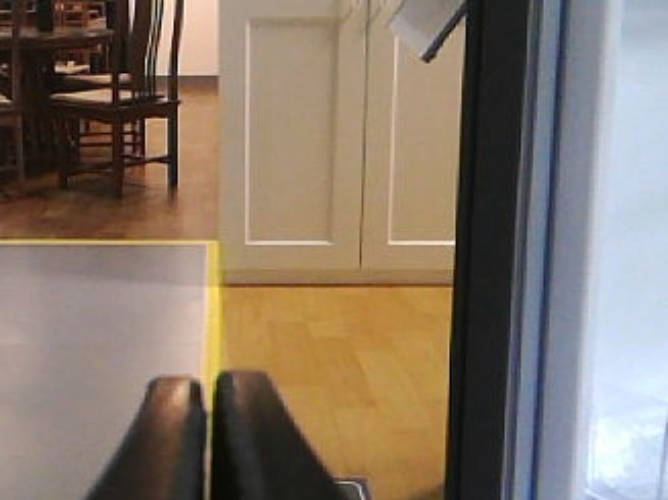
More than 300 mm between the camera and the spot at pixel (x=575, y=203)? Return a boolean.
True

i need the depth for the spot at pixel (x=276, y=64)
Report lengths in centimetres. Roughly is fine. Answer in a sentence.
The spot at pixel (x=276, y=64) has a depth from the camera of 347 cm.

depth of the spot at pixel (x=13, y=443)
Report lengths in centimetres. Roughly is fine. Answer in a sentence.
From where the picture was taken, the spot at pixel (x=13, y=443) is about 233 cm away.

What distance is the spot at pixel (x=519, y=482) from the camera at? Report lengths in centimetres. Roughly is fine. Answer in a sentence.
Relative to the camera, the spot at pixel (x=519, y=482) sits at a depth of 74 cm.

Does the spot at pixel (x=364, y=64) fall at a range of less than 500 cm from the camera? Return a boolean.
True

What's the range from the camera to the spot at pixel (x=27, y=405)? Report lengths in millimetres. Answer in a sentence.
Along the camera's viewing axis, the spot at pixel (x=27, y=405) is 2538 mm out.

